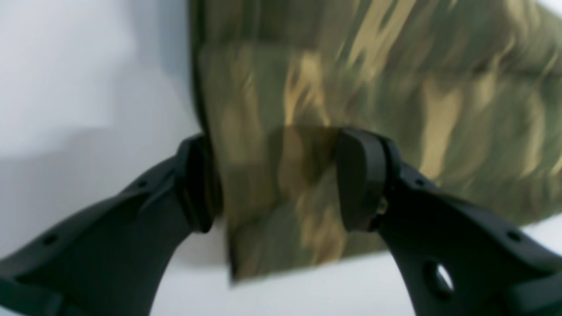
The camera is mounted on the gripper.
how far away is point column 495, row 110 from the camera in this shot roughly 5.7 in
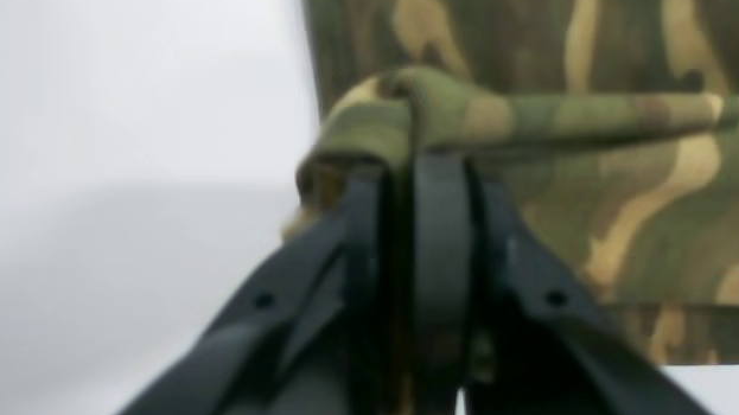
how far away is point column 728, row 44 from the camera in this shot roughly 8.1 in
